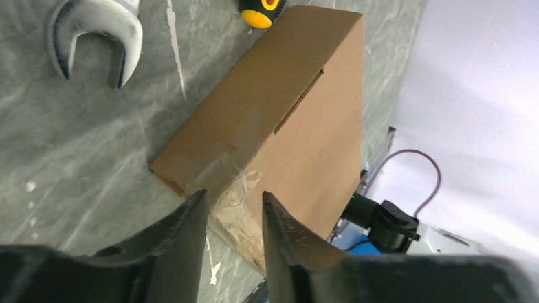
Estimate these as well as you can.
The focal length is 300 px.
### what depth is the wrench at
Close to 13.2 cm.

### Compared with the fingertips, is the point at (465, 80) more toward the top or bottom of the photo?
The point at (465, 80) is nearer the top of the photo than the fingertips.

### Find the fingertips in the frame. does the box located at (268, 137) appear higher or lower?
The box located at (268, 137) is higher in the frame.

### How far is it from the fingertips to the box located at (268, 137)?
Distance is 4.6 cm.

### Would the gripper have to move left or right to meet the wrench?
The answer is left.

